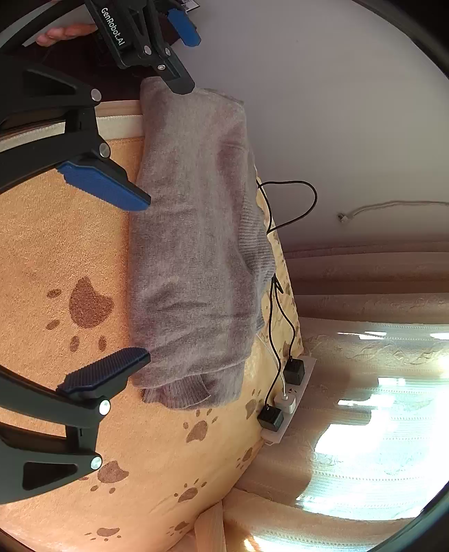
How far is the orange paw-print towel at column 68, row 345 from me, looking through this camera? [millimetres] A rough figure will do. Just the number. 142
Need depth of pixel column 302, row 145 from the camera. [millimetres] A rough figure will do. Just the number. 747
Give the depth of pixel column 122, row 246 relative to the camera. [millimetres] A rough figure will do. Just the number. 182
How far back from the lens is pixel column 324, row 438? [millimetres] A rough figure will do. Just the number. 328
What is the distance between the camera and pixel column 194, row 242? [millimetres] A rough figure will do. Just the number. 205
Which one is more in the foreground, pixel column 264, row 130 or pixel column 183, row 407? pixel column 183, row 407
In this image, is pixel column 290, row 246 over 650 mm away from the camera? yes
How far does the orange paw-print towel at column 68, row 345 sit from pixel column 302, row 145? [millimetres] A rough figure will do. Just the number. 1048
